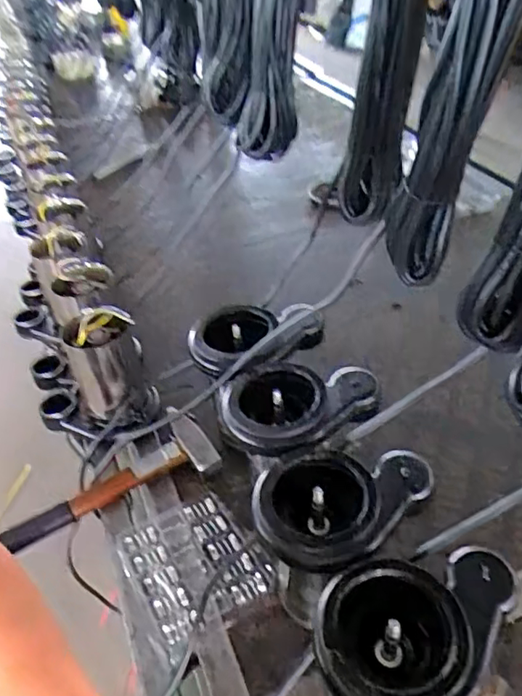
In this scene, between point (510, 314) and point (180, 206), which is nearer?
point (510, 314)

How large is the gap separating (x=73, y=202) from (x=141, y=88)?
1024 millimetres

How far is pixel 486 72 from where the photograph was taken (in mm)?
417

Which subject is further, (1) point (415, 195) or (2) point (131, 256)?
(2) point (131, 256)

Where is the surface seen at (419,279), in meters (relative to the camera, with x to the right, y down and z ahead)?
(0.151, -0.065, 0.544)

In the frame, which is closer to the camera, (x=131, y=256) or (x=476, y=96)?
(x=476, y=96)

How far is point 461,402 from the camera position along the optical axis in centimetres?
80.8

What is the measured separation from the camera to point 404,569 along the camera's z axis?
0.467 meters

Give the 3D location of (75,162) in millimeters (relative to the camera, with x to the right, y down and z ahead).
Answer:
(-535, -534, 1650)

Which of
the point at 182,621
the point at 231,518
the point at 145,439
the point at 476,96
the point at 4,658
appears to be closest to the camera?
the point at 4,658

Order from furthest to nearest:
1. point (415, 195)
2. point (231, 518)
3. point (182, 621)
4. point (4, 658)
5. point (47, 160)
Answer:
point (47, 160) → point (231, 518) → point (182, 621) → point (415, 195) → point (4, 658)

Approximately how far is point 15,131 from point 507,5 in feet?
3.932

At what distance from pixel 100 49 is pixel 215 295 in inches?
59.10

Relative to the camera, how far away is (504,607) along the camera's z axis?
17.52 inches

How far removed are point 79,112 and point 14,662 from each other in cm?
165.8

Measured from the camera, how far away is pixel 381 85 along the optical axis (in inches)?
21.88

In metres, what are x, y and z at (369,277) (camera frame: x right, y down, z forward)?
(0.202, -0.132, 1.070)

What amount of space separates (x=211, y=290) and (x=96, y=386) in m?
0.450

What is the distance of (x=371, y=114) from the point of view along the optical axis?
601mm

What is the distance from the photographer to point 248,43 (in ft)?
2.394

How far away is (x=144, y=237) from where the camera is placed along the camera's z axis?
121.4 cm

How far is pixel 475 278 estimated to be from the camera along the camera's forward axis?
44.6cm

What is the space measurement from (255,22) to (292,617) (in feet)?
2.152
